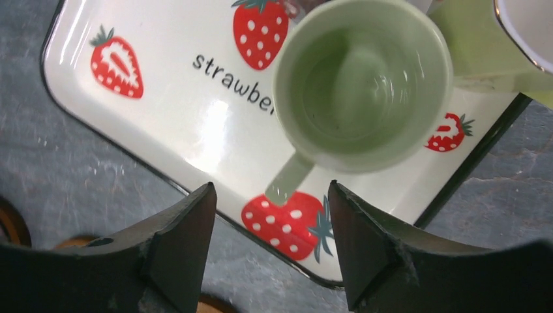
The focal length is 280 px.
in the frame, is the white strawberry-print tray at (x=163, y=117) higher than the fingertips yes
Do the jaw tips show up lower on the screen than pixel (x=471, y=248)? no
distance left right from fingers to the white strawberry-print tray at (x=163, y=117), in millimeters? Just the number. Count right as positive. -99
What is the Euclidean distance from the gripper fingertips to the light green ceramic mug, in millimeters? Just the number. 124
